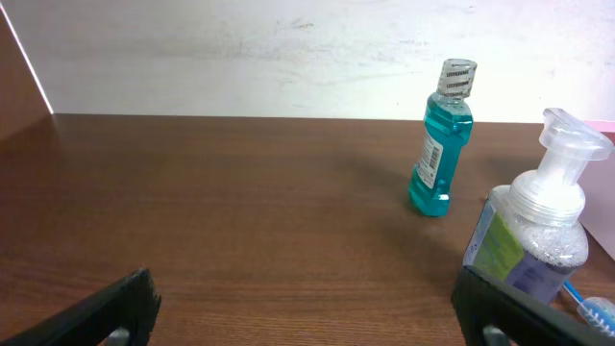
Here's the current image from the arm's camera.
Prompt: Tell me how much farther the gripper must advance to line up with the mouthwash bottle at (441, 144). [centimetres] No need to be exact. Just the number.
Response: 24

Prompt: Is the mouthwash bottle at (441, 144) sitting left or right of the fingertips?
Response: right

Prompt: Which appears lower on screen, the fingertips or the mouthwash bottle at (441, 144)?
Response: the fingertips

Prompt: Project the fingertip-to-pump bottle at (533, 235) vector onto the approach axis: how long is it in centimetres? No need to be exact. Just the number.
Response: 10

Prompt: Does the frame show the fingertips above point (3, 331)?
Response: yes

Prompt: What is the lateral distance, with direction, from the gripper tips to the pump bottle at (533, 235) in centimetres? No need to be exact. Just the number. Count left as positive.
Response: -16

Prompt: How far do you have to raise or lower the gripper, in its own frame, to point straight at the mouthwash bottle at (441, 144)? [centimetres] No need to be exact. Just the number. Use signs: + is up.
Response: -4

